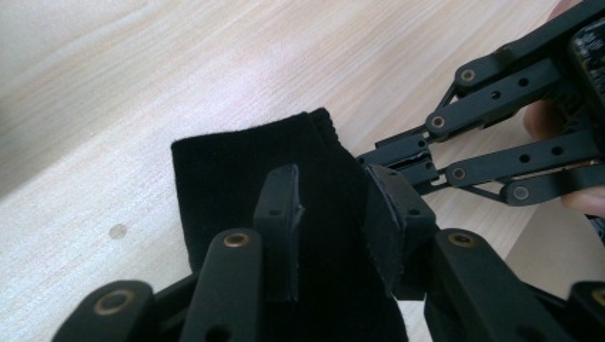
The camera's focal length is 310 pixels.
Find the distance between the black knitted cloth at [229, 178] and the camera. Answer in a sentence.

The image puts the black knitted cloth at [229, 178] at a depth of 0.126 meters.

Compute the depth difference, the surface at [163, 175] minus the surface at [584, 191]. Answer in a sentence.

Along the optical axis, the surface at [163, 175] is offset behind the surface at [584, 191] by 0.030 meters.

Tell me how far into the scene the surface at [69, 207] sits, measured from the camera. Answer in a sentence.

In camera coordinates, the surface at [69, 207] has a depth of 0.125 meters.

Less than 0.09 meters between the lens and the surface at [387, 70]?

no

